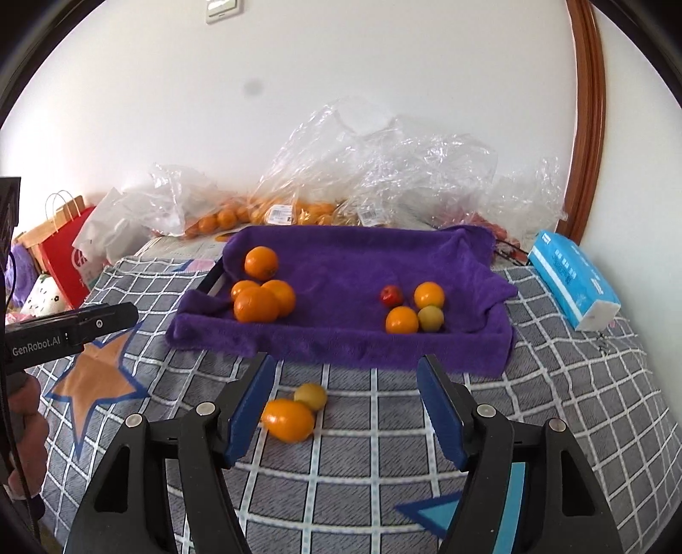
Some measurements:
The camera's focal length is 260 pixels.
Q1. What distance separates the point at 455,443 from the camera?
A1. Depth: 7cm.

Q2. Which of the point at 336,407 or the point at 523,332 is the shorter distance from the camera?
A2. That would be the point at 336,407.

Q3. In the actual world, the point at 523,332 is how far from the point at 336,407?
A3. I get 22cm.

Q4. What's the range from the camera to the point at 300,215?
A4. Around 42cm.

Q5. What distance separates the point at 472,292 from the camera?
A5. Maybe 28cm.

